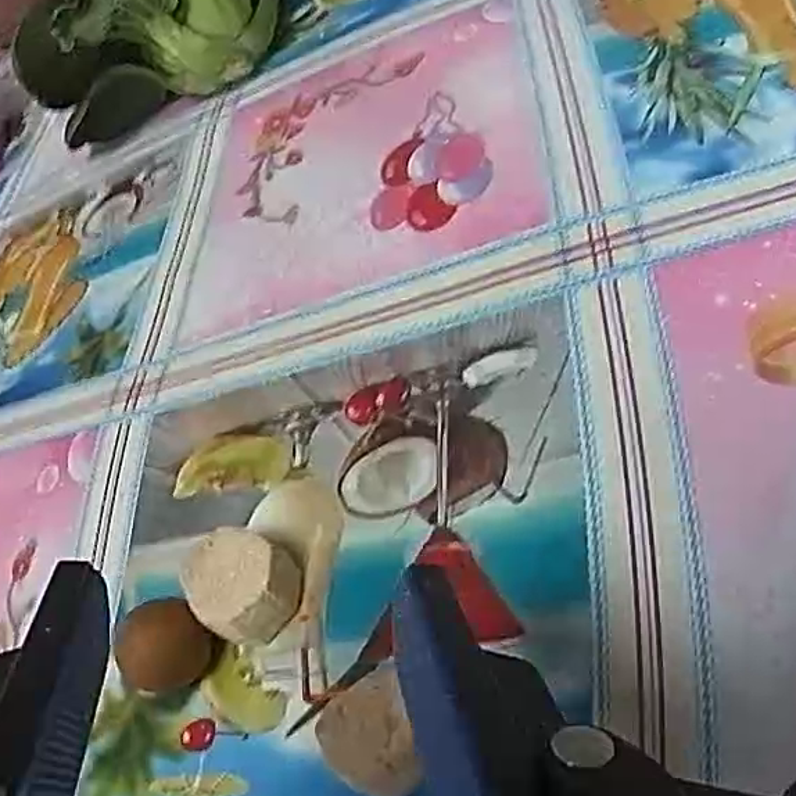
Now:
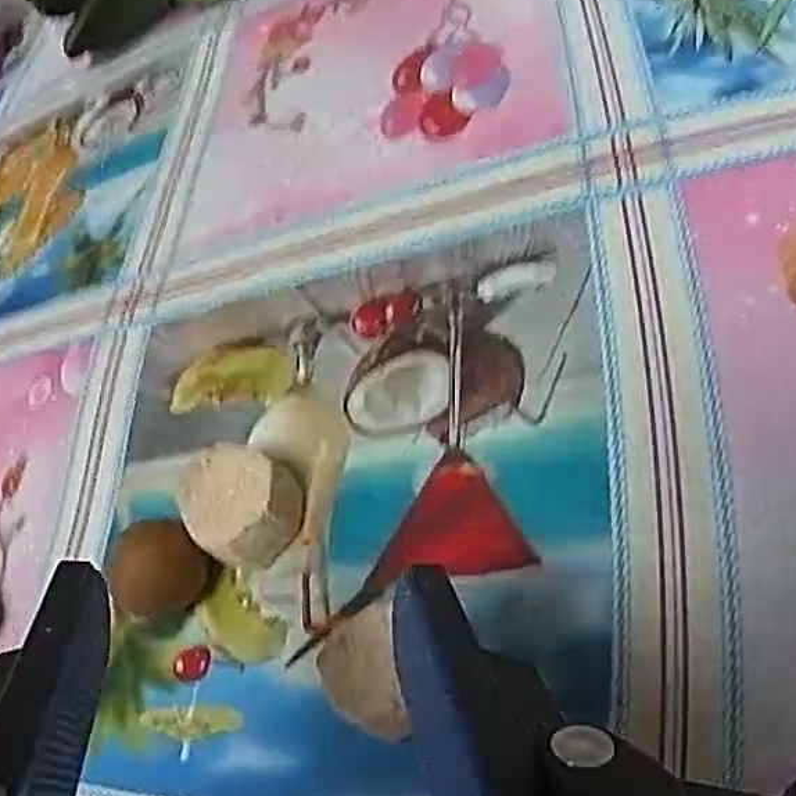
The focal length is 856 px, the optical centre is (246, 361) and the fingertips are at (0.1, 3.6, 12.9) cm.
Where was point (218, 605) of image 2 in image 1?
[221, 680]
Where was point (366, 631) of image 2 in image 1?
[361, 701]
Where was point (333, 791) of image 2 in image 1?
out of view
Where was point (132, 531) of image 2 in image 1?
[138, 612]
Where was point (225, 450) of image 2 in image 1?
[226, 534]
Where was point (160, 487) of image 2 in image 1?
[164, 569]
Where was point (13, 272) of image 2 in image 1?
[19, 361]
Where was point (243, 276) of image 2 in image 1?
[240, 366]
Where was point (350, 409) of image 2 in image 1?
[343, 493]
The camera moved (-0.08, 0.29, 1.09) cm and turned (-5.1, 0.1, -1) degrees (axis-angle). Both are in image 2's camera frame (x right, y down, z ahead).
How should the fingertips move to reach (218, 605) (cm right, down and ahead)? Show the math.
Same point in image 1: (221, 680)
Lens distortion: too large to triangulate
Depth ≈ 17.9 cm
Right of the camera = (x − centre x) × depth ÷ focal length = (218 − 246) × 17.9 ÷ 856 = -0.6 cm
Down from the camera = (y − centre y) × depth ÷ focal length = (605 − 361) × 17.9 ÷ 856 = 5.1 cm
From the fingertips = (right, down, depth) − fingertips = (-0.6, 5.1, 17.9) − (0.1, 3.6, 12.9) = (-0.7, 1.5, 5.0) cm
Between the fingers? no
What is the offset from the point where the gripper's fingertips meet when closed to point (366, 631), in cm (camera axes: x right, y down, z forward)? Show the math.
Same point in image 1: (361, 701)
Lens distortion: too large to triangulate
Depth ≈ 15.0 cm
Right of the camera ≈ 2.2 cm
Down from the camera ≈ 4.9 cm
From the fingertips = (right, down, depth) − fingertips = (2.2, 4.9, 15.0) − (0.1, 3.6, 12.9) = (2.1, 1.3, 2.1) cm
Between the fingers? no
